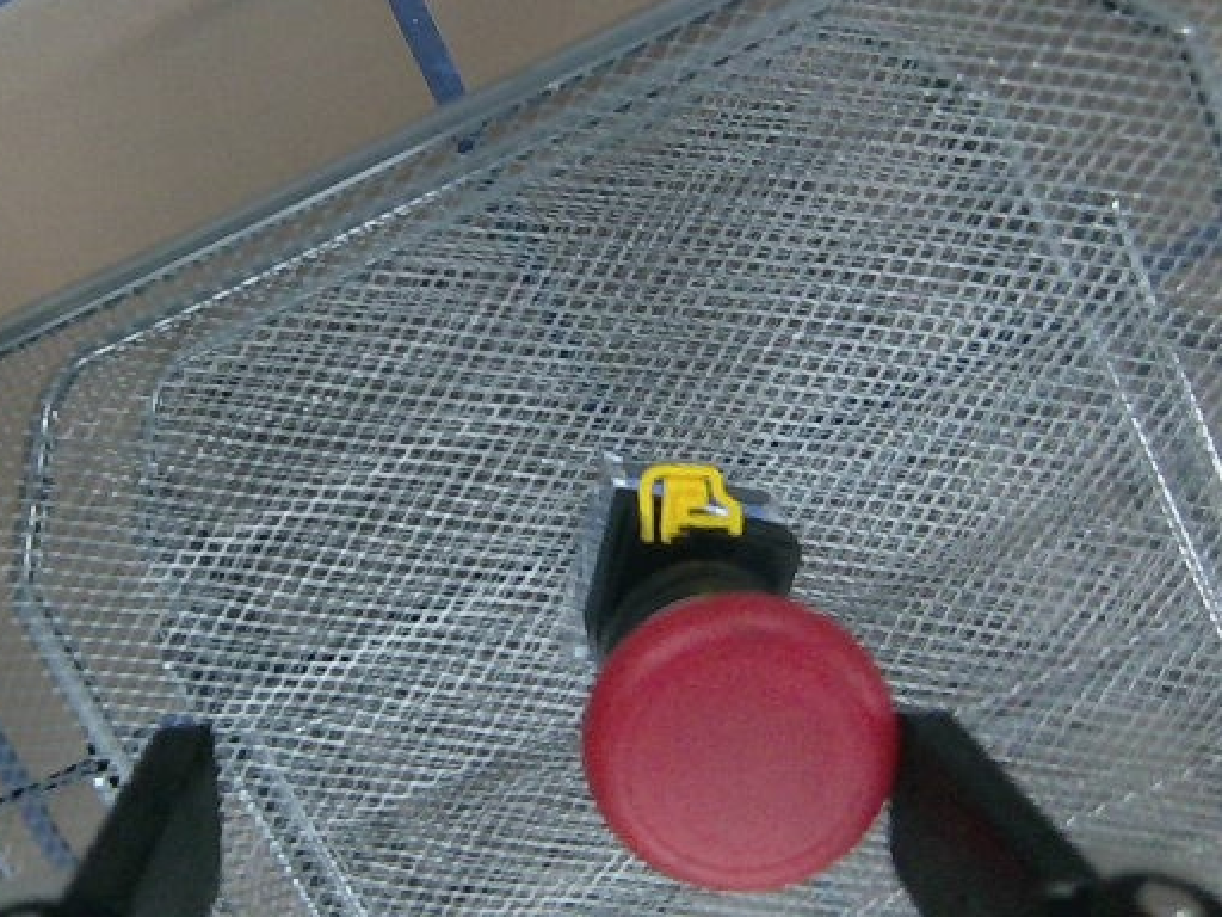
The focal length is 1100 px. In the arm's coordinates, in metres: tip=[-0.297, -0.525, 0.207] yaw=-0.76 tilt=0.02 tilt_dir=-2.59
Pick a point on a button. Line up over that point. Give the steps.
Button: pixel (736, 739)
Spot straight below the gripper: (506, 454)
Error right in the image ≈ 0.023 m
Error up in the image ≈ 0.011 m (measured in the arm's xy plane; from this camera angle, the point appears below the landing spot)
Image right, in the arm's axes = (cos(yaw), sin(yaw)) = (cos(-0.76), sin(-0.76)) = (0.725, -0.689)
Image up, in the arm's axes = (-sin(yaw), cos(yaw)) = (0.689, 0.725)
Move = error right * image right + error up * image up = 0.023 * (0.725, -0.689) + 0.011 * (0.689, 0.725) = (0.024, -0.008) m
Goal = tip + move = (-0.297, -0.525) + (0.024, -0.008) = (-0.273, -0.533) m
Length of the move = sqrt(0.024^2 + (-0.008)^2) = 0.025 m
Lined up to begin with (within 0.02 m)? 0.025 >= 0.02, so no
